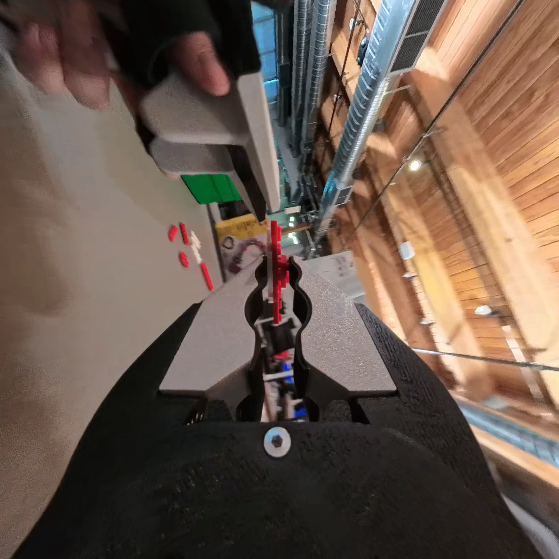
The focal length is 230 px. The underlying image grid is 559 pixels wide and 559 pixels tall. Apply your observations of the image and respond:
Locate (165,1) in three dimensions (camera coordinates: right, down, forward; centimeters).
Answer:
(-4.4, -10.9, 9.2)

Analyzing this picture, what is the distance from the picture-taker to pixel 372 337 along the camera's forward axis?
8.0cm

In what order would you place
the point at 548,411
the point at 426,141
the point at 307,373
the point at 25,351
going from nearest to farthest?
the point at 307,373, the point at 25,351, the point at 548,411, the point at 426,141

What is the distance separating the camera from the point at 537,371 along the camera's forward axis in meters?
2.549

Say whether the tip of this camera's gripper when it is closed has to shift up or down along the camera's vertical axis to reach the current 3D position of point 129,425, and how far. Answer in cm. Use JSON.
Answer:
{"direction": "down", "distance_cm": 4.9}

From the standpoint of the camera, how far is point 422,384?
66 millimetres

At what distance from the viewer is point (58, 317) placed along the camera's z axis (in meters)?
0.115

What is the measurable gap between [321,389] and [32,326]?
0.410 feet

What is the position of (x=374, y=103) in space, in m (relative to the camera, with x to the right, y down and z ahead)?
(1.157, -2.140, 2.846)

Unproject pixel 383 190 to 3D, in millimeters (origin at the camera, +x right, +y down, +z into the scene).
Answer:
(1547, -1322, 3486)

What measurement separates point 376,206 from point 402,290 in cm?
180.6

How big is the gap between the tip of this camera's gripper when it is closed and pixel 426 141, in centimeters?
411.5

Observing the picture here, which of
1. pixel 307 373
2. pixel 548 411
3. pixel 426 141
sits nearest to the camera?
pixel 307 373

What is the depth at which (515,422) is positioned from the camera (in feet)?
7.065

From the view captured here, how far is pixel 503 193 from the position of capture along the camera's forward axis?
2348 millimetres

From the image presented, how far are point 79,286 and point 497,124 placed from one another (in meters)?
3.474

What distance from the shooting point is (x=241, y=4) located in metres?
0.101

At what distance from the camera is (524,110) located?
2064 millimetres

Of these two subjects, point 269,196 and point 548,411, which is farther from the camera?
point 548,411

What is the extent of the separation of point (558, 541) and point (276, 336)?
11.365 feet

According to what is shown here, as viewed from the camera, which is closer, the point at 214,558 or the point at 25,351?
the point at 214,558

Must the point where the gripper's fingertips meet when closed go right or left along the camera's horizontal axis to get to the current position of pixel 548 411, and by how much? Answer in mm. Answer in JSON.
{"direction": "right", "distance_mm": 2913}

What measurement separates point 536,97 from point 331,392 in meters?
3.250

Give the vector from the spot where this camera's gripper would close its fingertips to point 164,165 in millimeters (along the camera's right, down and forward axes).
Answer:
(-69, -56, -11)

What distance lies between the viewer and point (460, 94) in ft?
8.421

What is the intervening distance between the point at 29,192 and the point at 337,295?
160mm

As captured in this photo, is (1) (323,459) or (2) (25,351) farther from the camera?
(2) (25,351)
